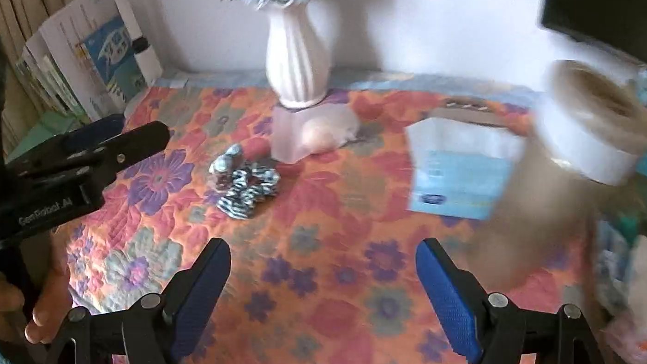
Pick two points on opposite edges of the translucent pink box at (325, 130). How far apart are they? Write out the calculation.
Physical size ≈ 10.9 cm
Endpoints: (269, 136), (359, 128)
Apparent size = √((359 − 269)² + (136 − 128)²) = 90 px
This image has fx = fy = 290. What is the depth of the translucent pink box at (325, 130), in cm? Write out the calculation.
Depth = focal length × physical size / apparent size = 290 × 10.9 / 90 = 35.1 cm
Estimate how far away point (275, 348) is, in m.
0.209
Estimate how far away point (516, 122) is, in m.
0.339
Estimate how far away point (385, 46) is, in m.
0.442
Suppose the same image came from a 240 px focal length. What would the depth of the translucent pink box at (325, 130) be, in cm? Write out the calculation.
Depth = focal length × physical size / apparent size = 240 × 10.9 / 90 = 29.1 cm
